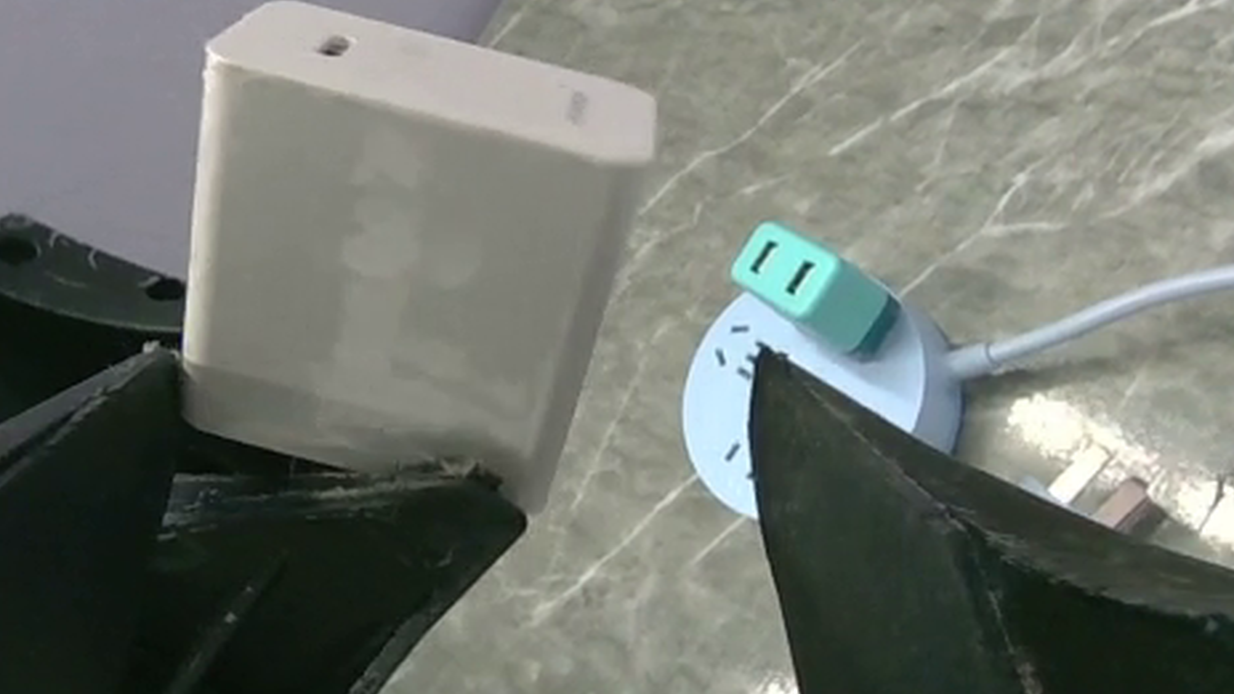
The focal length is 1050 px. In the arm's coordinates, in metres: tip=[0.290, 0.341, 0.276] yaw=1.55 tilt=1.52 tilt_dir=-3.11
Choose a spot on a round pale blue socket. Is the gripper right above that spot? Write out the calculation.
Round pale blue socket: pixel (897, 384)
Where the gripper would land: (458, 381)
Error right in the picture: about -0.030 m, after correcting for the viewing angle (in raw pixels, the point is right of the landing spot)
Error up in the picture: about 0.102 m
Picture right, in the arm's axes = (cos(yaw), sin(yaw)) = (cos(1.55), sin(1.55)) = (0.021, 1.000)
Picture up, in the arm's axes = (-sin(yaw), cos(yaw)) = (-1.000, 0.021)
Move = error right * picture right + error up * picture up = -0.030 * (0.021, 1.000) + 0.102 * (-1.000, 0.021) = (-0.103, -0.028) m
Target = tip + move = (0.290, 0.341) + (-0.103, -0.028) = (0.187, 0.313) m
Distance to move = sqrt((-0.103)^2 + (-0.028)^2) = 0.107 m
Lined up (within 0.02 m)? 0.107 >= 0.02, so no
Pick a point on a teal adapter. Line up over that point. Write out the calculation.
Teal adapter: pixel (815, 288)
Where the gripper would land: (458, 381)
Error right in the picture: about -0.032 m, after correcting for the viewing angle (in raw pixels, the point is right of the landing spot)
Error up in the picture: about 0.120 m
Picture right, in the arm's axes = (cos(yaw), sin(yaw)) = (cos(1.55), sin(1.55)) = (0.021, 1.000)
Picture up, in the arm's axes = (-sin(yaw), cos(yaw)) = (-1.000, 0.021)
Move = error right * picture right + error up * picture up = -0.032 * (0.021, 1.000) + 0.120 * (-1.000, 0.021) = (-0.121, -0.029) m
Target = tip + move = (0.290, 0.341) + (-0.121, -0.029) = (0.169, 0.312) m
Distance to move = sqrt((-0.121)^2 + (-0.029)^2) = 0.124 m
Already lined up (within 0.02 m)? 0.124 >= 0.02, so no
